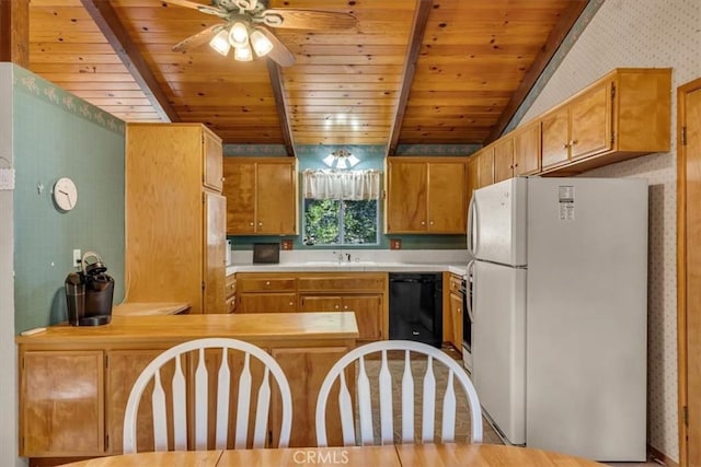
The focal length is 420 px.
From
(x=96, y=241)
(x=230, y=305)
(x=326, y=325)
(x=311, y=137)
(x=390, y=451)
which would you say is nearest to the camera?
(x=390, y=451)

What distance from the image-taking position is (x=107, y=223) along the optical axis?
9.25ft

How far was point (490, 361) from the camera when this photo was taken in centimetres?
273

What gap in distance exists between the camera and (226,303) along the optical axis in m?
3.71

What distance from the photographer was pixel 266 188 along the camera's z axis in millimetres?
4887

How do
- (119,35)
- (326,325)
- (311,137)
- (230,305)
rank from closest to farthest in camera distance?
(326,325) → (119,35) → (230,305) → (311,137)

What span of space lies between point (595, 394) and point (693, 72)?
1.78m

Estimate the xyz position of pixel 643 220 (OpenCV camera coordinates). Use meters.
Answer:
(1.65, -0.07, 2.35)

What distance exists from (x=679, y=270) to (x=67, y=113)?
3516 millimetres

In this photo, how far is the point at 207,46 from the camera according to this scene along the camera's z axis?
11.8 ft

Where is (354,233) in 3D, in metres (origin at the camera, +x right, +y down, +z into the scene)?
(0.05, 0.00, 5.29)

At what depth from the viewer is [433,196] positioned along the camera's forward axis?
16.0ft

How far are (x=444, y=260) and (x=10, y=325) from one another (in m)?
4.20

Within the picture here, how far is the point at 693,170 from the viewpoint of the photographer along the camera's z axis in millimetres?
2133

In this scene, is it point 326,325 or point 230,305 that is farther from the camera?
point 230,305

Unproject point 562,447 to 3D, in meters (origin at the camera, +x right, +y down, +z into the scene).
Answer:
(1.19, 1.20, 2.34)

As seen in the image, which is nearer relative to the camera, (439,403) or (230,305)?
(439,403)

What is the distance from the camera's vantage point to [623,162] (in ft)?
8.89

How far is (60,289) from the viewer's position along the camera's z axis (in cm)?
235

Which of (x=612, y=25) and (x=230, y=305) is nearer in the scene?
(x=612, y=25)

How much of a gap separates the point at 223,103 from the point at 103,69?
109 cm

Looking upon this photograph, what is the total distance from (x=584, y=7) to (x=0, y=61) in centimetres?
376

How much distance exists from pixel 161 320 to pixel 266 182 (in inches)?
110
